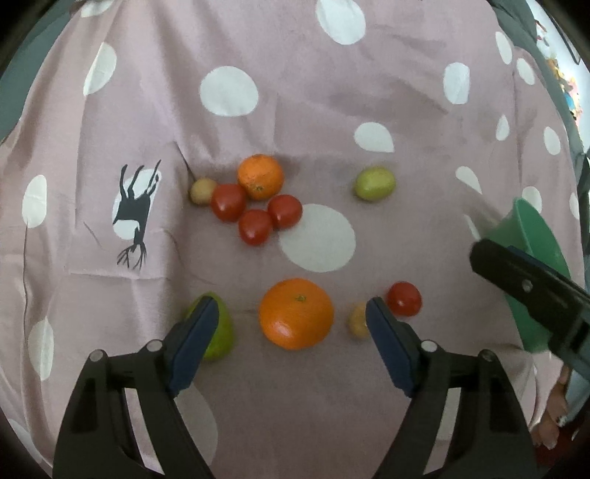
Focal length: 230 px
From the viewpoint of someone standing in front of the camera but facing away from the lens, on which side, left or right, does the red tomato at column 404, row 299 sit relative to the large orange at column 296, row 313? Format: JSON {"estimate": "right"}
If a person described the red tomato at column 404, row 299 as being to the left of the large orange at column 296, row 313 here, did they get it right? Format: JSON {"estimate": "no"}
